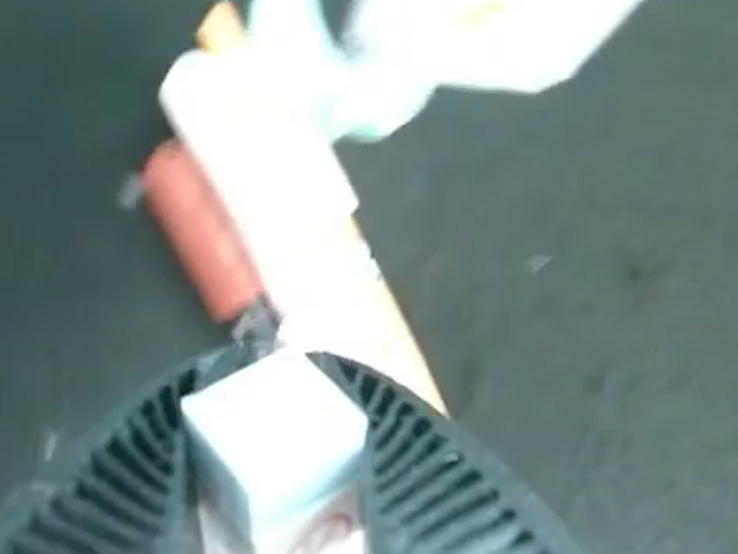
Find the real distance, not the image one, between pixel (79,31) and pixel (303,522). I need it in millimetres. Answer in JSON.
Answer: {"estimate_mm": 147}
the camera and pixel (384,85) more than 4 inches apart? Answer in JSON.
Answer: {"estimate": true}
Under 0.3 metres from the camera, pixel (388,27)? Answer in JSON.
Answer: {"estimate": true}
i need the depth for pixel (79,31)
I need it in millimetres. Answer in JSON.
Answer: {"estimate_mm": 209}
